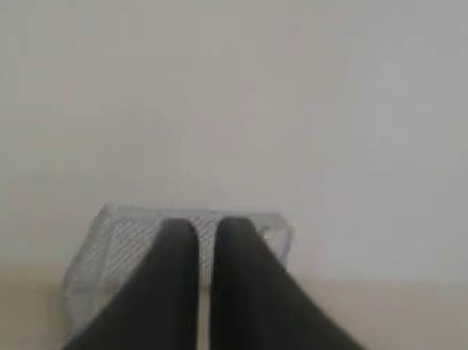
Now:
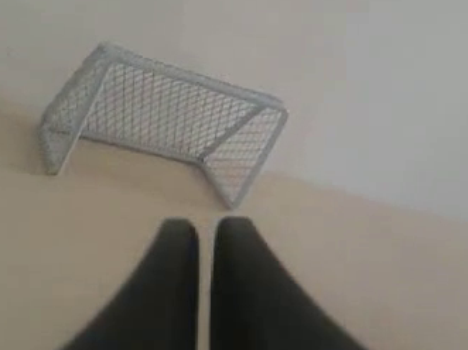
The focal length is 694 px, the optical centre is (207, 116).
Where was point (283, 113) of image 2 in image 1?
[288, 228]
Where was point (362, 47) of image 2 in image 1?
[351, 148]
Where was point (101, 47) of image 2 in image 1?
[104, 209]
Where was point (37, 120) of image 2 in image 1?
[59, 285]
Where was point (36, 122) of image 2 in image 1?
[58, 287]
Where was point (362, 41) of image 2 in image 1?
[350, 143]
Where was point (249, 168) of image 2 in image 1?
hidden
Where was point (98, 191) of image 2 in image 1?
hidden
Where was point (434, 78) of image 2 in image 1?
[429, 161]
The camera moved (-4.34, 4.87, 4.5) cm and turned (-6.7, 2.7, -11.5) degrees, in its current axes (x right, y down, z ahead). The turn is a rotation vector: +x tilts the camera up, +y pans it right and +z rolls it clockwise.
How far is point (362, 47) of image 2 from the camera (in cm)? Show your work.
Same point in image 1: (351, 148)
Lens distortion: small
With the camera's turn undone = (351, 148) rotated by (6.7, -2.7, 11.5) degrees = (316, 92)
Parallax in x = 316 - 362 = -46 px
Pixels from centre = 316 - 207 = 109 px
Depth = (focal length * move right - pixels from centre * move ahead) / parallax = (694 * (-4.34) - 109 * 4.5) / (-46) = (-3011.96 - 490.5) / (-46) = -3502.46 / (-46) = 76.1 cm
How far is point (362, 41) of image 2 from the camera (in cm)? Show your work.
Same point in image 1: (350, 143)
Lens distortion: small
With the camera's turn undone = (350, 143) rotated by (6.7, -2.7, 11.5) degrees = (316, 87)
Parallax in x = 316 - 362 = -46 px
Pixels from centre = 316 - 207 = 109 px
Depth = (focal length * move right - pixels from centre * move ahead) / parallax = (694 * (-4.34) - 109 * 4.5) / (-46) = (-3011.96 - 490.5) / (-46) = -3502.46 / (-46) = 76.1 cm
